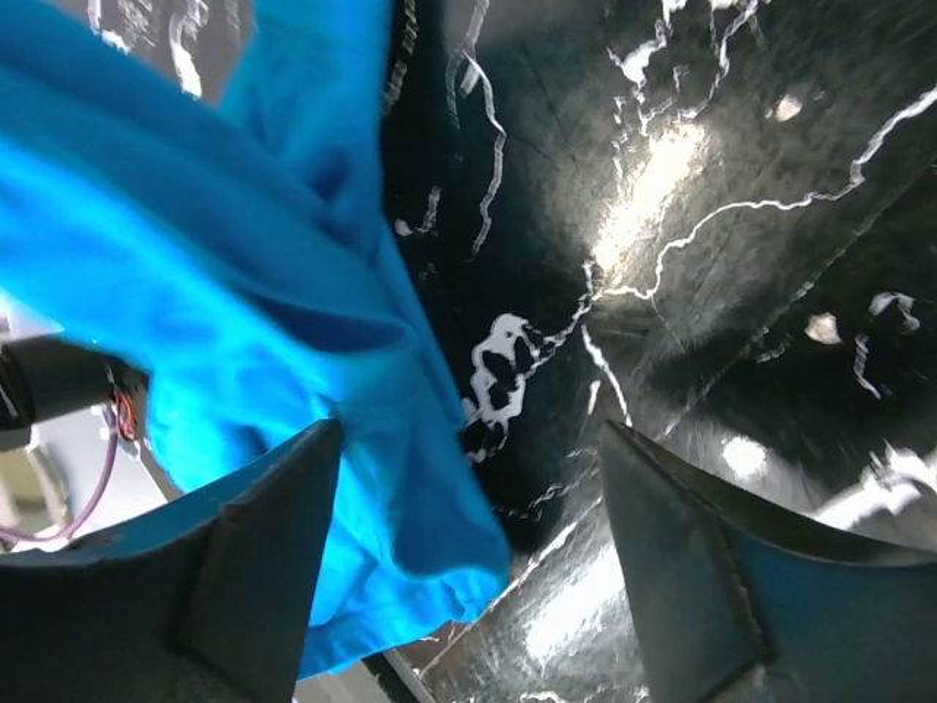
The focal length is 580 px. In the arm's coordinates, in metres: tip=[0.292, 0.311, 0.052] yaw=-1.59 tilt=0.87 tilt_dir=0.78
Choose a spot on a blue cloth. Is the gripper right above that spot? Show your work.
Blue cloth: at (210, 245)
Going straight down, the gripper lands at: (559, 385)
Offset right in the image: about -0.054 m
Offset up in the image: about 0.048 m
Image right, in the arm's axes = (cos(yaw), sin(yaw)) = (cos(-1.59), sin(-1.59)) = (-0.019, -1.000)
Image up, in the arm's axes = (-sin(yaw), cos(yaw)) = (1.000, -0.019)
Move = offset right * image right + offset up * image up = -0.054 * (-0.019, -1.000) + 0.048 * (1.000, -0.019) = (0.049, 0.053) m
Target = tip + move = (0.292, 0.311) + (0.049, 0.053) = (0.341, 0.364) m
Distance to move = sqrt(0.049^2 + 0.053^2) = 0.072 m
Lined up (within 0.02 m)? 0.072 >= 0.02, so no
